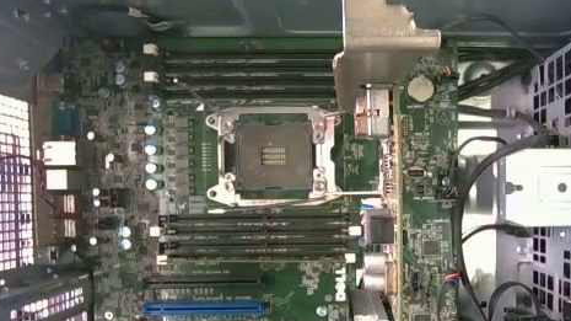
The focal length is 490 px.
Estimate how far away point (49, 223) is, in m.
0.349
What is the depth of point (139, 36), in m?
0.362
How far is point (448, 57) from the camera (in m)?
0.375
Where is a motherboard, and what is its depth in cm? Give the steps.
Position in the image: (240, 204)
Endpoints: (74, 249), (449, 236)
Size in pixels = √((449 - 74)² + (249 - 236)²) = 375 px
Actual size ≈ 28.9 cm
Depth = focal length · actual size / size in pixels = 490 · 28.9 / 375 = 37.8 cm
